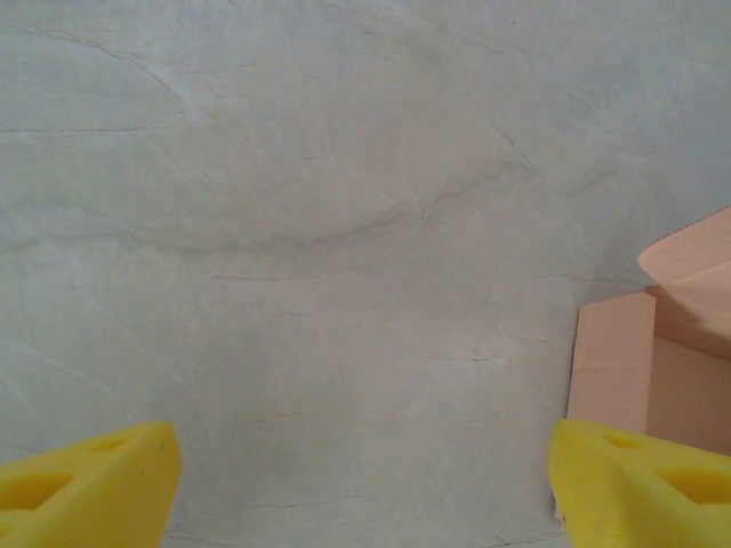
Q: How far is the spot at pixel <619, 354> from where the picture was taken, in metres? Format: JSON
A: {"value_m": 0.192}
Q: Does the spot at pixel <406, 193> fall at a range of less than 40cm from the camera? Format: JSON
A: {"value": true}
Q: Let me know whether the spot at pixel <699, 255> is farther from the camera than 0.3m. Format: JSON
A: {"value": false}
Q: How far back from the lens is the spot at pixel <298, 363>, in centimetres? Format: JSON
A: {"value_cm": 18.6}
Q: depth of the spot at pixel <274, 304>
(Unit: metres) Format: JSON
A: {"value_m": 0.188}
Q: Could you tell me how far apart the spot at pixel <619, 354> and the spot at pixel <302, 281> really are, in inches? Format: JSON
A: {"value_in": 5.5}
